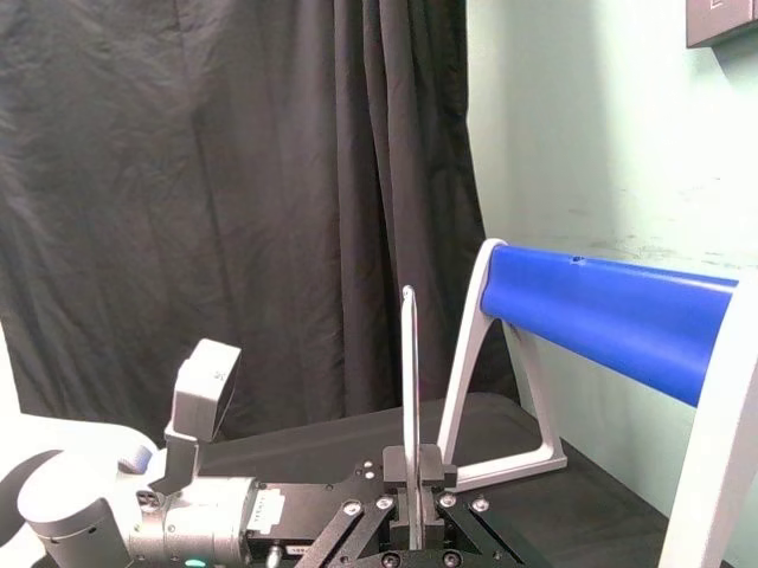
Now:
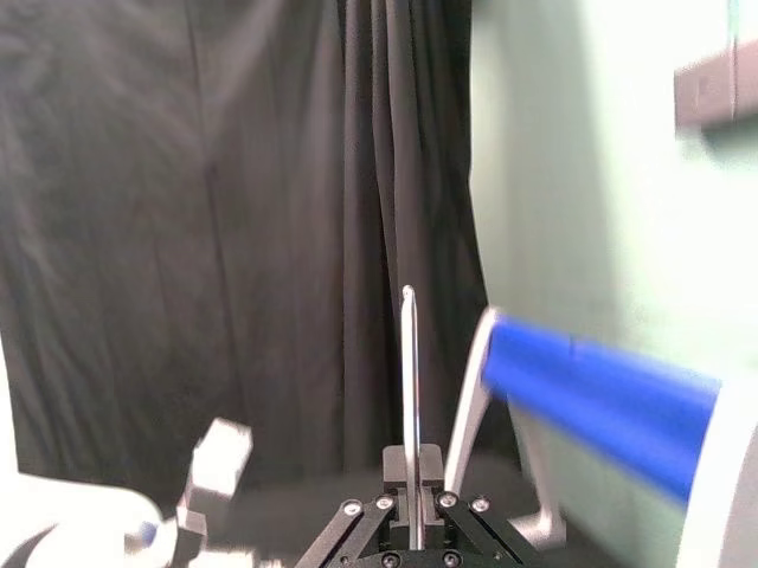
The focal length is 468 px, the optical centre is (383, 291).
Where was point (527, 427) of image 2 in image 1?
[528, 359]
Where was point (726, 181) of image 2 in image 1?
[739, 101]
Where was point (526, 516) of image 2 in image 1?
[526, 452]
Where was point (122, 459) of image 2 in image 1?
[126, 414]
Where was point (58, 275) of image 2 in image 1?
[48, 231]
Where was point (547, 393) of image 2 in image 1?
[550, 313]
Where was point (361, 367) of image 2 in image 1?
[360, 314]
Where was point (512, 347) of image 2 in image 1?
[513, 272]
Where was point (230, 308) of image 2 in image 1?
[225, 260]
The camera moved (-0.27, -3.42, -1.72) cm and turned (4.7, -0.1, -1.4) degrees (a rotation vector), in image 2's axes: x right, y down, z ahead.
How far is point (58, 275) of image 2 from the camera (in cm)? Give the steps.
In image 1: (48, 231)
Lens distortion: small
Without the rotation = (48, 231) rotated by (-4.7, 0.1, 1.4) degrees = (53, 262)
Parallax in y = 262 − 275 = -13 px
Pixels from centre = 262 − 291 = -29 px
Depth = (focal length × move down − pixels from centre × move ahead) / parallax = (468 × (-3.42) − (-29) × (-1.72)) / (-13) = (-1600.56 − 49.88) / (-13) = -1650.44 / (-13) = 127.0 cm
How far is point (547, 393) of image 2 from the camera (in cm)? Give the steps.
In image 1: (550, 313)
Lens distortion: small
Without the rotation = (550, 313) rotated by (-4.7, 0.1, 1.4) degrees = (551, 356)
Parallax in y = 356 − 393 = -37 px
Pixels from centre = 356 − 291 = 65 px
Depth = (focal length × move down − pixels from centre × move ahead) / parallax = (468 × (-3.42) − 65 × (-1.72)) / (-37) = (-1600.56 − (-111.8)) / (-37) = -1488.76 / (-37) = 40.2 cm
